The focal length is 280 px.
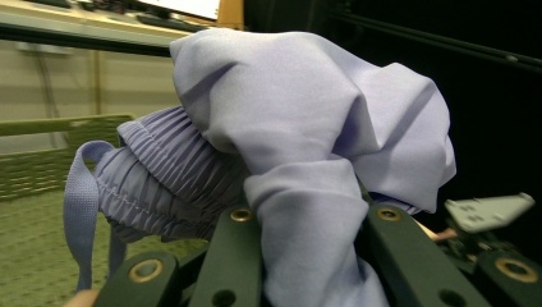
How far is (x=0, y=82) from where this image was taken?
1.059 metres

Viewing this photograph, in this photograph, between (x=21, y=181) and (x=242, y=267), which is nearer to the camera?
(x=242, y=267)

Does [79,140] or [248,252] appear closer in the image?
[248,252]

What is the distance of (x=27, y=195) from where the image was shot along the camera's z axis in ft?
1.238

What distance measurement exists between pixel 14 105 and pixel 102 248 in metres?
1.181

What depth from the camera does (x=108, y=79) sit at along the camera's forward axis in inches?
53.18

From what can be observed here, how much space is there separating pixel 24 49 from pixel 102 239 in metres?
1.129

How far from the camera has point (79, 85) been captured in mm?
1251

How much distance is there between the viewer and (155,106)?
1.578m

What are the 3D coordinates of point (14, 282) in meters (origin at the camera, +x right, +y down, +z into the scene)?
(-0.266, 0.133, 0.286)

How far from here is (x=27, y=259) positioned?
309 mm

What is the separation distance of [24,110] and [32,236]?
1135 millimetres

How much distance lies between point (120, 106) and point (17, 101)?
0.415 metres

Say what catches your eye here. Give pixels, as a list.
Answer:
- cloth (307, 120)

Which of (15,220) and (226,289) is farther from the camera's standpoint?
(15,220)

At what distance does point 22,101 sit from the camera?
3.706 ft

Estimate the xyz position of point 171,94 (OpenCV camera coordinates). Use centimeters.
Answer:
(-57.3, -34.5, 159.9)

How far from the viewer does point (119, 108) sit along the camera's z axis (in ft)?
4.777
